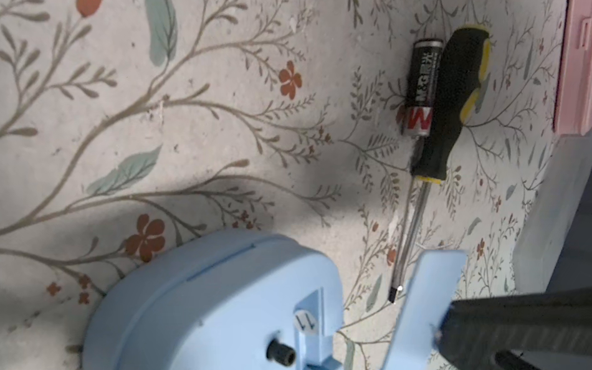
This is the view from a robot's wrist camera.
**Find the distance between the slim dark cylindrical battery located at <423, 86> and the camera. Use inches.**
about 10.1 in

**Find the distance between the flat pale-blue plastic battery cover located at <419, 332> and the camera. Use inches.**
about 6.0 in

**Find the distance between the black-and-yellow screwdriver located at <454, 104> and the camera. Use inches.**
about 10.6 in

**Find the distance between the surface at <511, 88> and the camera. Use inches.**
about 16.4 in

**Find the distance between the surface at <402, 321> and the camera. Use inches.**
about 5.8 in

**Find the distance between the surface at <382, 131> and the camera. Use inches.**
about 9.7 in

